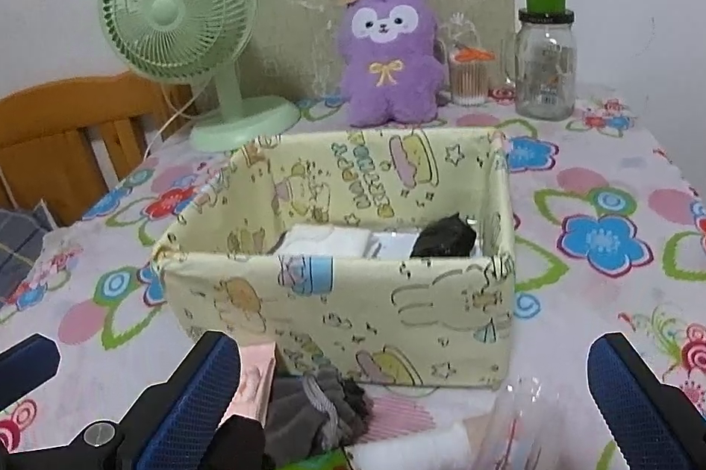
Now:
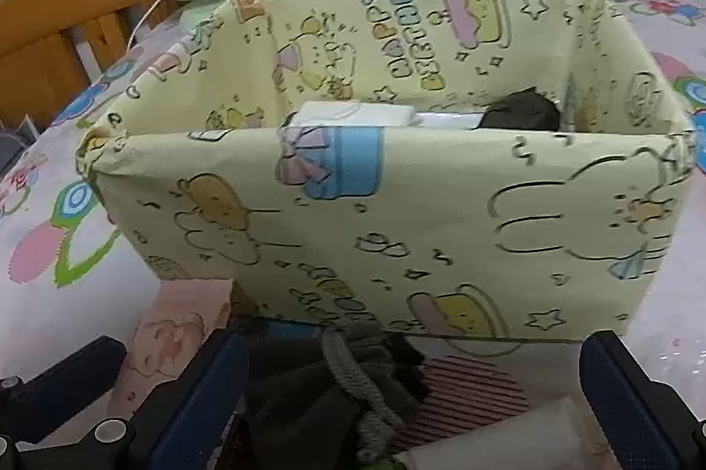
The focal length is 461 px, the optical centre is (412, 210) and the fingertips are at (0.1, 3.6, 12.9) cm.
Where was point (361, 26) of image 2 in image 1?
[334, 171]
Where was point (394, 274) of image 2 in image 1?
[345, 339]
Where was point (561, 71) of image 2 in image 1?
[478, 201]
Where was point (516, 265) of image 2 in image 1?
[414, 333]
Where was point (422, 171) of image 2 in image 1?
[354, 280]
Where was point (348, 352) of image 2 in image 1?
[317, 386]
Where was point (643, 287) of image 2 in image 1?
[506, 348]
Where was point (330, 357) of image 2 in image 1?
[306, 389]
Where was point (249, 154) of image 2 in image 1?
[263, 269]
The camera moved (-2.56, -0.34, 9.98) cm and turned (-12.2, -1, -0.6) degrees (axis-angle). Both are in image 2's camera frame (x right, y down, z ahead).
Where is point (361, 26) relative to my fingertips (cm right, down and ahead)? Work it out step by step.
Same point in image 1: (334, 171)
Lens distortion: too large to triangulate
Depth by eye ≈ 23.2 cm
Right of the camera ≈ -2.7 cm
Down from the camera ≈ -9.9 cm
From the fingertips = (right, down, depth) - fingertips = (-2.7, -9.9, 23.2) - (0.1, 3.6, 12.9) = (-2.8, -13.5, 10.3) cm
If I closed now, would that point be between the fingertips? no
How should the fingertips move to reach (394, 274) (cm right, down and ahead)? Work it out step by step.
Same point in image 1: (345, 339)
Lens distortion: too large to triangulate
Depth by eye ≈ 14.2 cm
Right of the camera = (x - centre x) · depth / focal length = (394 - 412) · 14.2 / 461 = -0.6 cm
Down from the camera = (y - centre y) · depth / focal length = (274 - 210) · 14.2 / 461 = 2.0 cm
From the fingertips = (right, down, depth) - fingertips = (-0.6, 2.0, 14.2) - (0.1, 3.6, 12.9) = (-0.7, -1.6, 1.3) cm
If I closed now, would that point be between the fingertips? no
